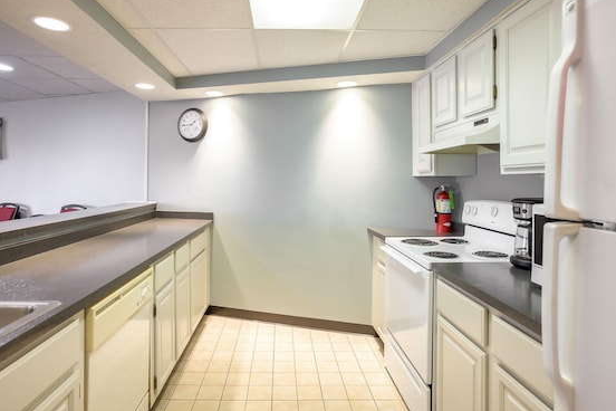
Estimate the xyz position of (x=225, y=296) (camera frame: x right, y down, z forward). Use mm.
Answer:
(-790, 870, 3233)

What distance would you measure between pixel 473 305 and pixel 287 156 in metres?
2.11

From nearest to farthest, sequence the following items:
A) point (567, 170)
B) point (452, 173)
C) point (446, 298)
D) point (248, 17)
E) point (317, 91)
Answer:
point (567, 170)
point (446, 298)
point (248, 17)
point (452, 173)
point (317, 91)

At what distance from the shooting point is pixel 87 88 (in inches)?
139

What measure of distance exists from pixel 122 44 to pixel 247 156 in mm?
1385

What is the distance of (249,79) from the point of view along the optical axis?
2817mm

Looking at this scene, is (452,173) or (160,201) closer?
(452,173)

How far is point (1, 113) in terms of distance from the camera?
4.03 metres

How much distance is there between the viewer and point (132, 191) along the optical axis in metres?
3.54

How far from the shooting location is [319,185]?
3.01m

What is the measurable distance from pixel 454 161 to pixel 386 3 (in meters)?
1.24

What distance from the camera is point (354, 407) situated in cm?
200

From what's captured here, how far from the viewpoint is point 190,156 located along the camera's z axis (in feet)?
10.8

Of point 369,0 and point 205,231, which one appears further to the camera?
point 205,231

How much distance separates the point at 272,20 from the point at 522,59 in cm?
137

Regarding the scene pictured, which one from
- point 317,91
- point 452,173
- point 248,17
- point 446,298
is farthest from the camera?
point 317,91

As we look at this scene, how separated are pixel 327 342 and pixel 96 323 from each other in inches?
78.3

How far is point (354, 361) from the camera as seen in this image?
8.21ft

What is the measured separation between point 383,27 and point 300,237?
1.80 metres

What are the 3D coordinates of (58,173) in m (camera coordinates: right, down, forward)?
(-2.89, -0.37, 3.83)

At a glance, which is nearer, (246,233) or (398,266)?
(398,266)

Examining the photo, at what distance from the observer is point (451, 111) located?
2.19 metres

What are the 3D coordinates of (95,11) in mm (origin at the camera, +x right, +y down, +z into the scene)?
(-1102, -1004, 1689)
